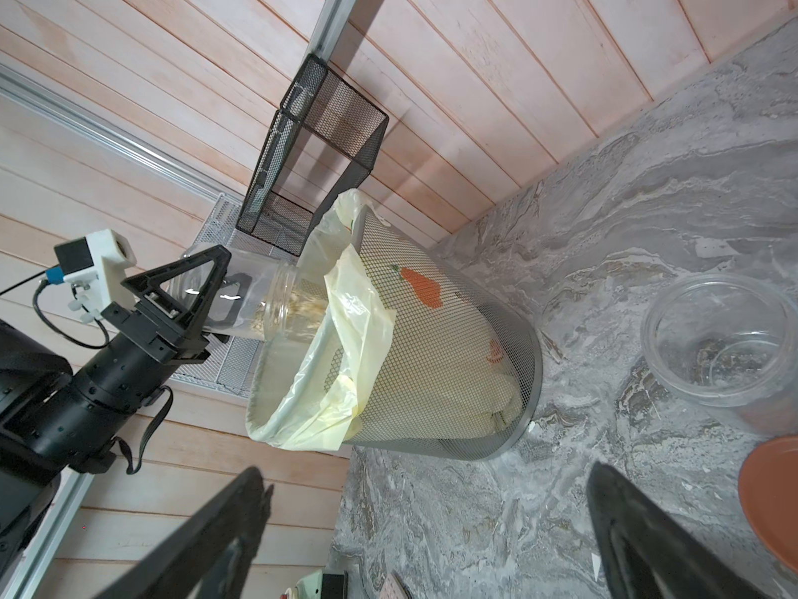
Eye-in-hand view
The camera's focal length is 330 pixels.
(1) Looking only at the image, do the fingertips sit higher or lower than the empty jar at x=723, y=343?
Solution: Lower
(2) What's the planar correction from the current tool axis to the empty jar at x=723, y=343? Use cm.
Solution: 24.9 cm to the right / 7.3 cm down
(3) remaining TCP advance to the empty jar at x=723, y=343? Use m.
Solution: Approx. 0.178 m
